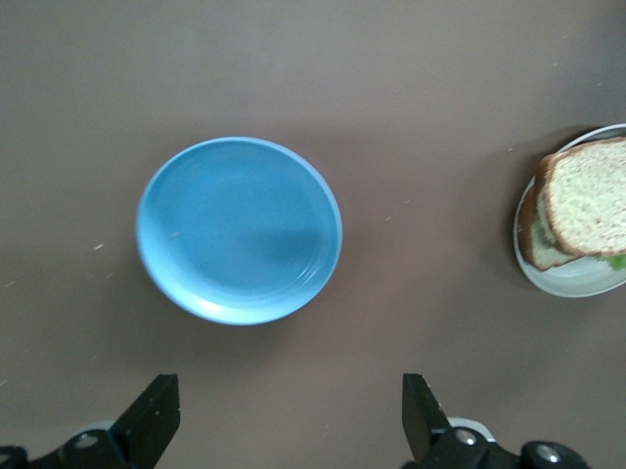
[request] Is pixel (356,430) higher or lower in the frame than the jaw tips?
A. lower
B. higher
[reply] A. lower
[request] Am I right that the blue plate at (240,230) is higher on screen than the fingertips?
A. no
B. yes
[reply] B. yes
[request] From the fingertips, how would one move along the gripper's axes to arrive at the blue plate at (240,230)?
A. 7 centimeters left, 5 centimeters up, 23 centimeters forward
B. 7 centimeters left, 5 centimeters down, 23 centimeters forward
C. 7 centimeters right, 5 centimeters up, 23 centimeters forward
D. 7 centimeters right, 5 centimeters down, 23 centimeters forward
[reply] A. 7 centimeters left, 5 centimeters up, 23 centimeters forward
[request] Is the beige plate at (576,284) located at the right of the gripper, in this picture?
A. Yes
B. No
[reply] A. Yes
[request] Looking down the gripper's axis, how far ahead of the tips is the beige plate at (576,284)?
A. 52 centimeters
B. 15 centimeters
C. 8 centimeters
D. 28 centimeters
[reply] D. 28 centimeters
